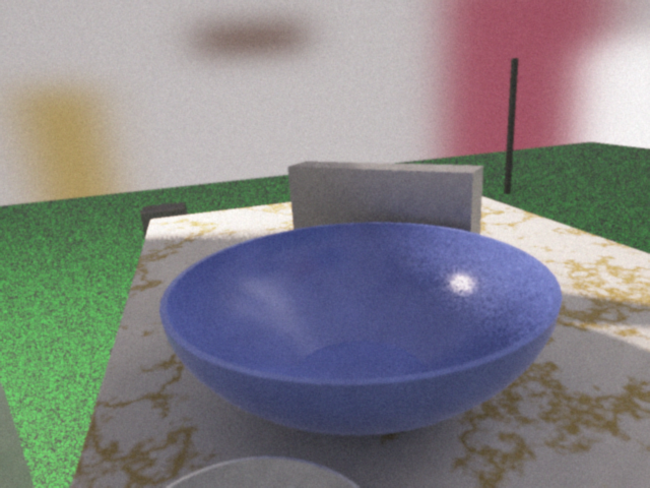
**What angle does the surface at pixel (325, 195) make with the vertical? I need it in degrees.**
0 degrees

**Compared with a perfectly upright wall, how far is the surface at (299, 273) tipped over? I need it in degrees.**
40 degrees

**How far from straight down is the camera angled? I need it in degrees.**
72 degrees

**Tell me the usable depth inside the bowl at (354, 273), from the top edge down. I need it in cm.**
7.1 cm

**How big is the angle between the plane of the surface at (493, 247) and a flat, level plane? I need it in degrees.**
82 degrees

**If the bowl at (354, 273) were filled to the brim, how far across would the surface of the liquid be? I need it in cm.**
21.9 cm

